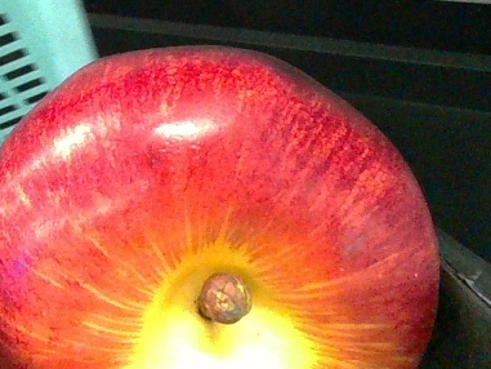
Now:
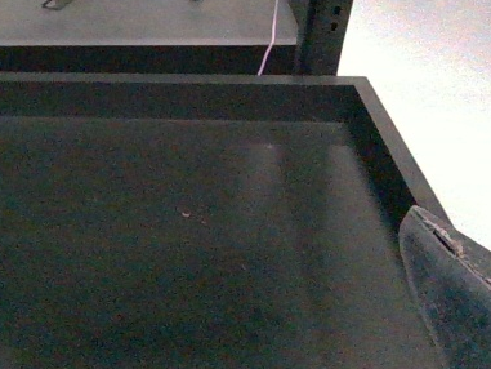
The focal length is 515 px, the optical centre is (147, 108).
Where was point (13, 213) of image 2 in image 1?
hidden
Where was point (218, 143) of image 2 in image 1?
[477, 150]
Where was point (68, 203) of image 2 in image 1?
hidden
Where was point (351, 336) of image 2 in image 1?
out of view
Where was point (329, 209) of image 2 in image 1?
out of view
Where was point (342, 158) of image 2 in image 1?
out of view
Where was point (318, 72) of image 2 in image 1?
out of view
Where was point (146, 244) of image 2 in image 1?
hidden
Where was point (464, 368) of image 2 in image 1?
on the gripper
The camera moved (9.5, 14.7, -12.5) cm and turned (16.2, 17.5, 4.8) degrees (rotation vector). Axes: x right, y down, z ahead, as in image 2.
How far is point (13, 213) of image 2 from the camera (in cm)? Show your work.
Same point in image 1: hidden, so can't triangulate
Depth ≈ 65.2 cm
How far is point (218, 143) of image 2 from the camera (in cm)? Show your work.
Same point in image 1: (477, 150)
Lens distortion: small
Without the rotation = (477, 150) rotated by (-16.2, -17.5, -4.8) degrees = (305, 269)
Shift in y = 269 − 143 = 126 px
Pixels from centre = 269 − 108 = 161 px
Depth = (focal length × move down − pixels from centre × move ahead) ÷ shift = (515 × 14.7 − 161 × (-12.5)) ÷ 126 = (7570.5 − (-2012.5)) ÷ 126 = 9583 ÷ 126 = 76.1 cm
